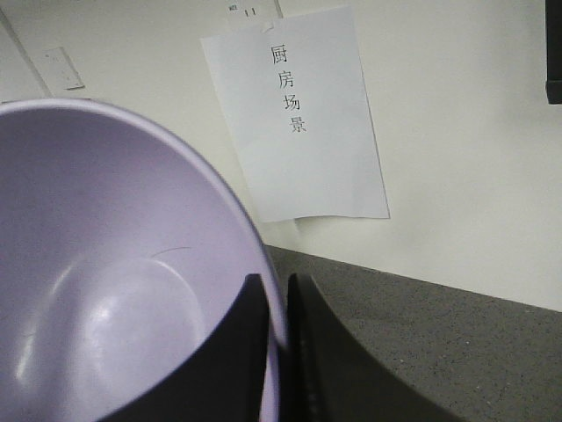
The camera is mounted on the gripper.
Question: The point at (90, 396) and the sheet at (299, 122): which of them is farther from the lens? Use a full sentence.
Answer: Given the point at (90, 396) and the sheet at (299, 122), the farther one from the lens is the sheet at (299, 122).

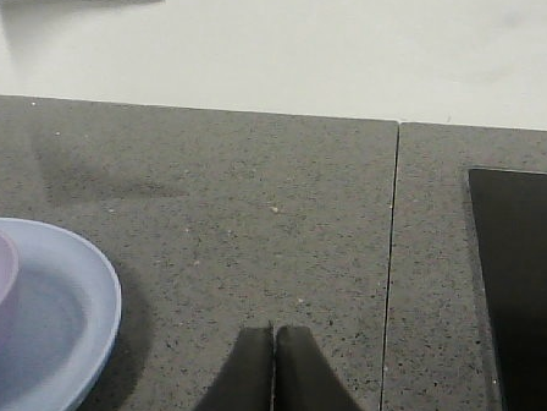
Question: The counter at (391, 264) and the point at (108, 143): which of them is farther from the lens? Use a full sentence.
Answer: Given the counter at (391, 264) and the point at (108, 143), the farther one from the lens is the point at (108, 143).

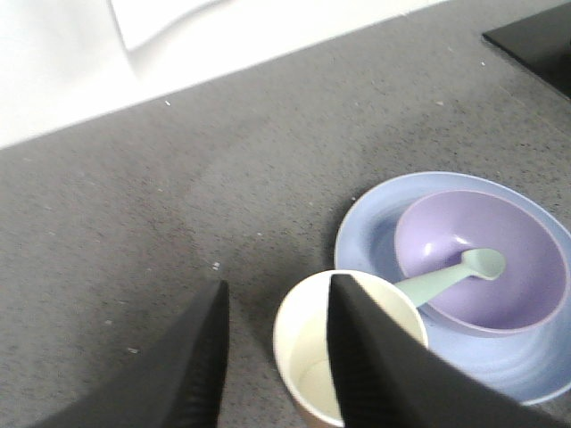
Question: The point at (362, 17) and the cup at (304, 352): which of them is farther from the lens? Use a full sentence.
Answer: Given the point at (362, 17) and the cup at (304, 352), the farther one from the lens is the point at (362, 17).

